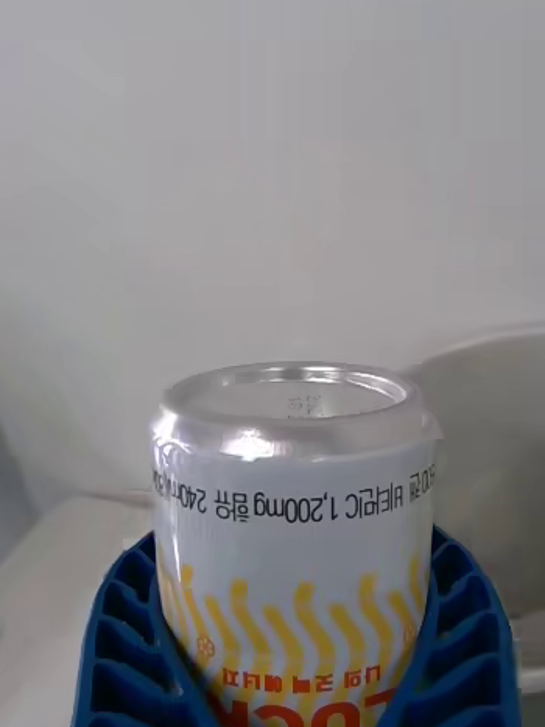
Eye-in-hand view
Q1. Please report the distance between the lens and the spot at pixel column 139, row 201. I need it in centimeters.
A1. 43.5

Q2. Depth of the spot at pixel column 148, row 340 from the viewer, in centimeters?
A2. 53.3

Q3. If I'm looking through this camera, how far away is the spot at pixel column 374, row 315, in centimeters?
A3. 38.8

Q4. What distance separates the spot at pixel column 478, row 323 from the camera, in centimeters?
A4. 35.1

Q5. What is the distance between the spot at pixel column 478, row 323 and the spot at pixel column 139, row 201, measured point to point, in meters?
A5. 0.249

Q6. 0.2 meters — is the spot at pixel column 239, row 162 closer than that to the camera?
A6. No.

